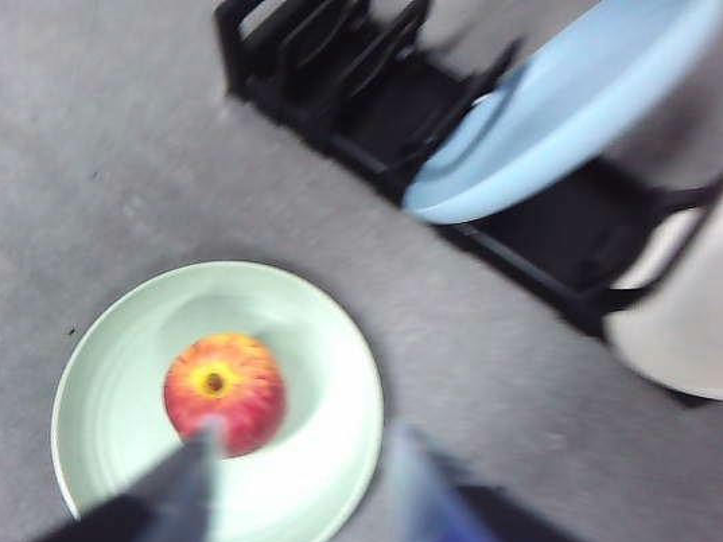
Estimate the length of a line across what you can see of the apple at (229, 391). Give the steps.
Actual span ≈ 6.8 cm
Edge pixels: (170, 368), (283, 413)
Span in the image = √((283 - 170)² + (413 - 368)²) = 122 px
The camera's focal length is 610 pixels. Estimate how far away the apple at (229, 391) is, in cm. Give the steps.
Distance from the camera = focal length · actual span / span in the image = 610 · 6.8 / 122 = 34.0 cm
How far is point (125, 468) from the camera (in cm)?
37.9
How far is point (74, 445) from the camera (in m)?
0.37
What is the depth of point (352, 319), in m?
0.42
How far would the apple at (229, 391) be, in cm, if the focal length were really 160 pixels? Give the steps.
Distance from the camera = focal length · actual span / span in the image = 160 · 6.8 / 122 = 8.9 cm
